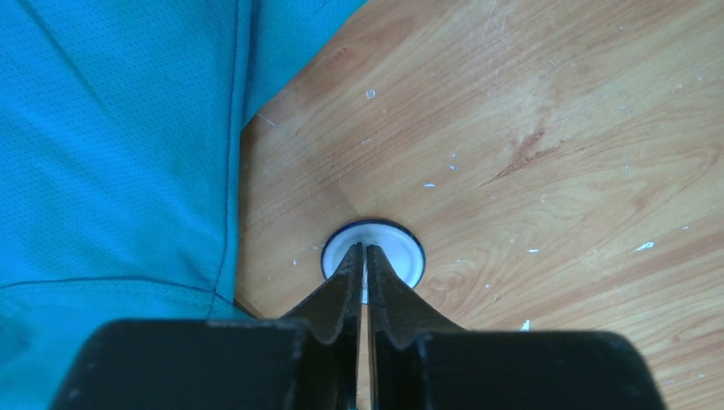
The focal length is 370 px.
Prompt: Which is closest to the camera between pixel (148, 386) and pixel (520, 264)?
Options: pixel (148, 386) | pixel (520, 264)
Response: pixel (148, 386)

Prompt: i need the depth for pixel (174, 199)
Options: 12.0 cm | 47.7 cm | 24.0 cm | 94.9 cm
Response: 12.0 cm

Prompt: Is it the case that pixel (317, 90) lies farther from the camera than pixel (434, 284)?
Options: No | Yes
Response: No

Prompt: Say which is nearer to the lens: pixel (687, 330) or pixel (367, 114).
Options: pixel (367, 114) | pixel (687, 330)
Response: pixel (367, 114)

